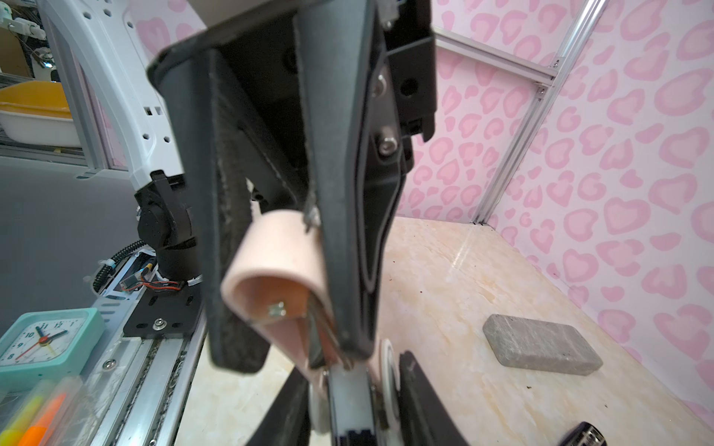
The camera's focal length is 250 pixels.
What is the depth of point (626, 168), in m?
0.51
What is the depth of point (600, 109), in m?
0.56
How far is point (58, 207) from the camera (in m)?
0.42
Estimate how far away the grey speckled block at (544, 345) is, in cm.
37.3
